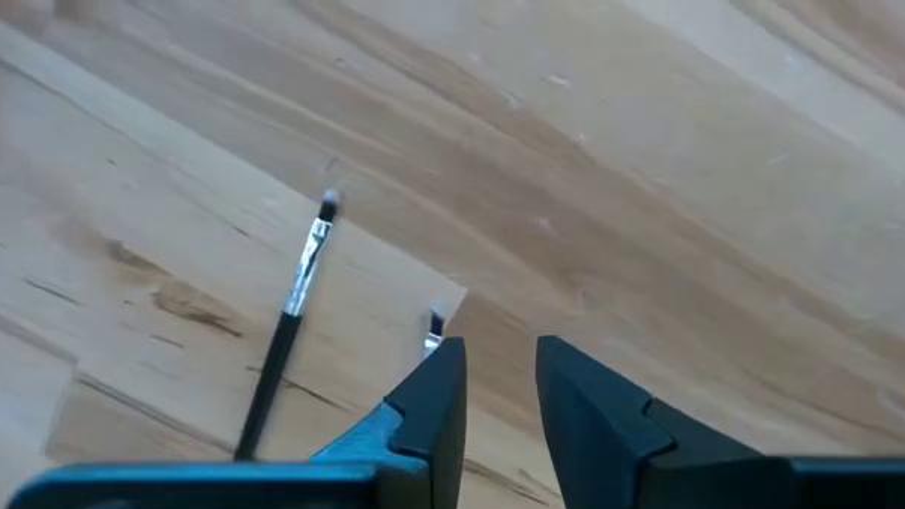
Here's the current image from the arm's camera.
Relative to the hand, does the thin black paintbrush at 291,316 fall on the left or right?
left
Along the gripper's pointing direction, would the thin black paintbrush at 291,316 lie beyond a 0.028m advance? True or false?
true
